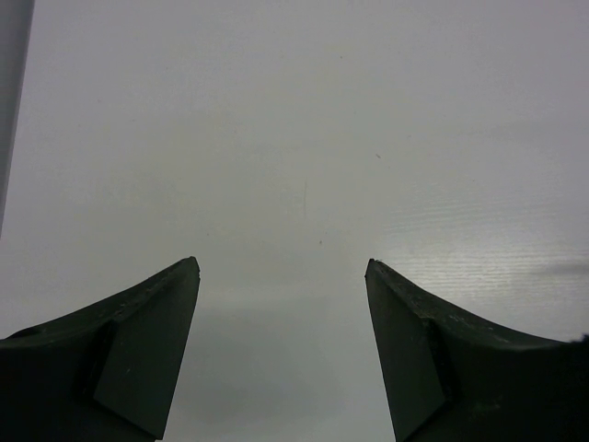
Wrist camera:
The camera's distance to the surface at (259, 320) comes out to 300 millimetres.
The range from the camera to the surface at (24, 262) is 333 millimetres.
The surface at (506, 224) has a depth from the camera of 298 millimetres.
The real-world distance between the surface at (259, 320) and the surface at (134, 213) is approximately 153 millimetres.
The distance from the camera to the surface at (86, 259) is 327 millimetres.
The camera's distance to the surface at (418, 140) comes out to 322 millimetres.
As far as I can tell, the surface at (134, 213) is 333 millimetres from the camera.
